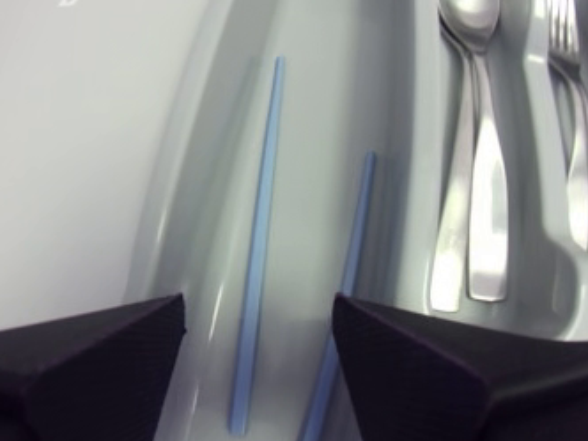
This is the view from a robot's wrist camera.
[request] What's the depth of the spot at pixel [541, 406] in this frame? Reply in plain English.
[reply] I'd estimate 1.8 inches.
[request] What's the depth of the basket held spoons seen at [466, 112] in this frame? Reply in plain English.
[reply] I'd estimate 6.9 inches.
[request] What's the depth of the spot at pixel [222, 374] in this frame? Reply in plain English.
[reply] I'd estimate 6.0 inches.
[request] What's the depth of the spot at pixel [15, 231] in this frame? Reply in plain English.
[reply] I'd estimate 7.1 inches.
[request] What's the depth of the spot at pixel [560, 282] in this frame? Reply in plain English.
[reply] I'd estimate 4.7 inches.
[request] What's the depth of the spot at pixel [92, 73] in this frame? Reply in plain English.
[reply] I'd estimate 8.2 inches.
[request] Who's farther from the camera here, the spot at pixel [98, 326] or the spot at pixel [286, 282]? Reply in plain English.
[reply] The spot at pixel [286, 282] is further away.
